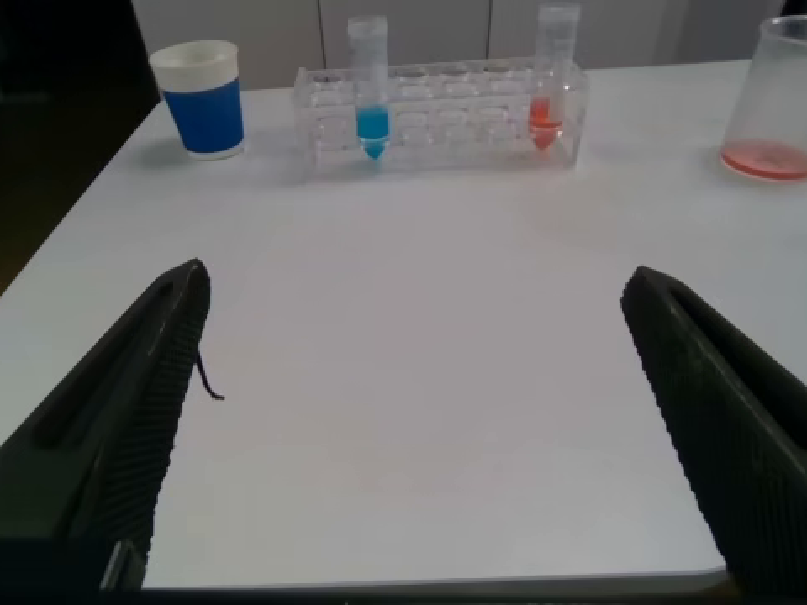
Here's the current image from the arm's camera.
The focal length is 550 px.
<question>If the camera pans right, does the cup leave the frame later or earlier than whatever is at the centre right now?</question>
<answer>earlier</answer>
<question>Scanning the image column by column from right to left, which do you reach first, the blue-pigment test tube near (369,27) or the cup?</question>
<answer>the blue-pigment test tube</answer>
